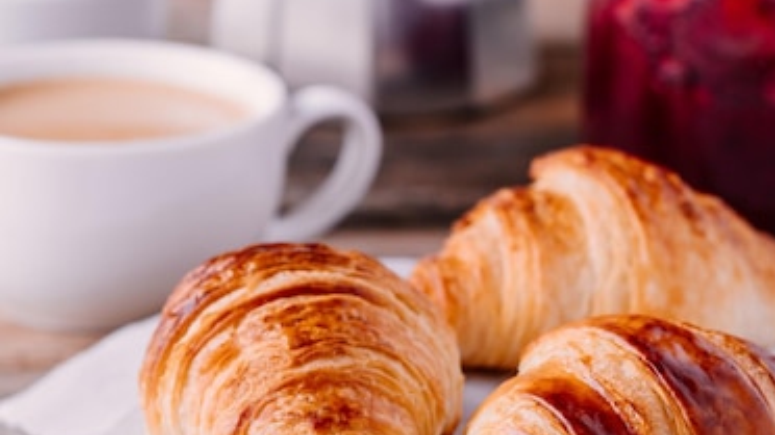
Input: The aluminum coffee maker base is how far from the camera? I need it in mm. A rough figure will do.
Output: 973 mm
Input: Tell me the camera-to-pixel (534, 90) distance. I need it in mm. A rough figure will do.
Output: 1023 mm
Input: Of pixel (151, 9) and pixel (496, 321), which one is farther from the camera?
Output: pixel (151, 9)
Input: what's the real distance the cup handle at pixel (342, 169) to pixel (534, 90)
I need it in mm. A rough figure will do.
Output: 164 mm
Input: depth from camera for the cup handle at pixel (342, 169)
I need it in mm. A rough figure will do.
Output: 871 mm
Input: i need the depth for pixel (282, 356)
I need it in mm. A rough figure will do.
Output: 684 mm
